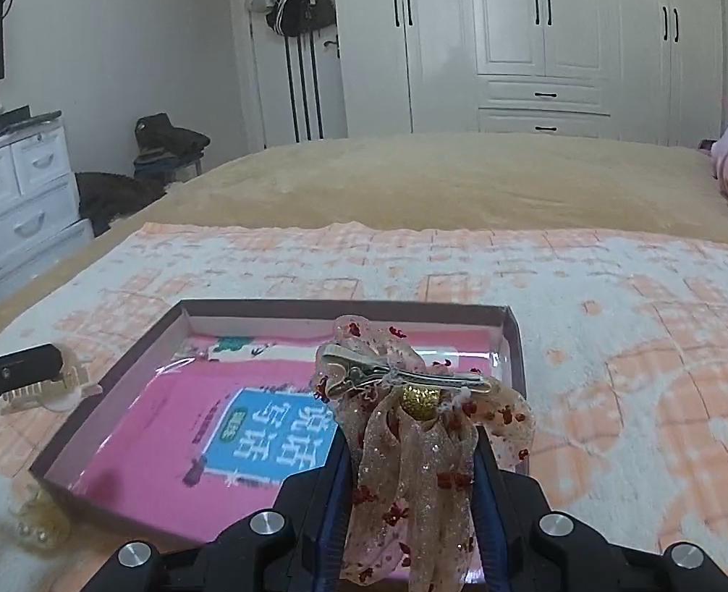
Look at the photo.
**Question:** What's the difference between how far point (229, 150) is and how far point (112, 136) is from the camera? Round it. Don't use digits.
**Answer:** one hundred fifteen centimetres

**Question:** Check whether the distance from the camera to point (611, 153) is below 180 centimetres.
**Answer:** yes

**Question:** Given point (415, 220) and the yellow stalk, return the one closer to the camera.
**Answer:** not in this picture

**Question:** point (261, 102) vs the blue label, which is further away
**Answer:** point (261, 102)

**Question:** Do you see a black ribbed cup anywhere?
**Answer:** no

